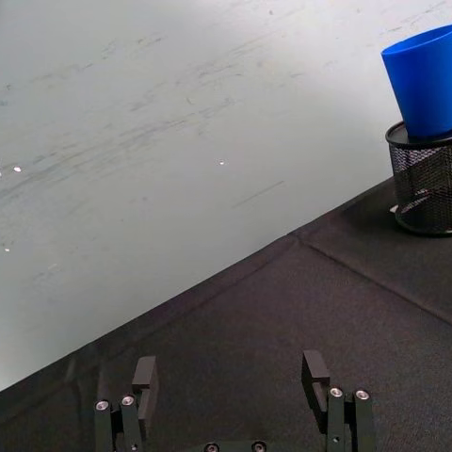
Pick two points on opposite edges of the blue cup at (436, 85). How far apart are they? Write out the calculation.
True size ~ 9.4 cm
Edge pixels: (419, 34), (451, 129)
Size in the image = sqrt((451 - 419)**2 + (129 - 34)**2) = 100 px
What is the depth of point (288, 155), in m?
0.733
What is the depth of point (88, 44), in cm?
57.0
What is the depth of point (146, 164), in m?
0.651
